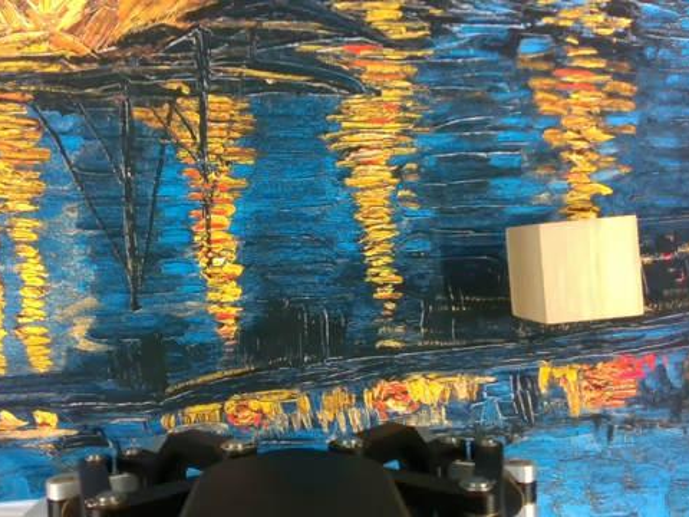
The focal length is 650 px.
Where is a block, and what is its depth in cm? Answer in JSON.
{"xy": [573, 257], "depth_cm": 39.1}
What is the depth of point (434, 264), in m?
0.448
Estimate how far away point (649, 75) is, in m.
0.448
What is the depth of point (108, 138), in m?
0.442
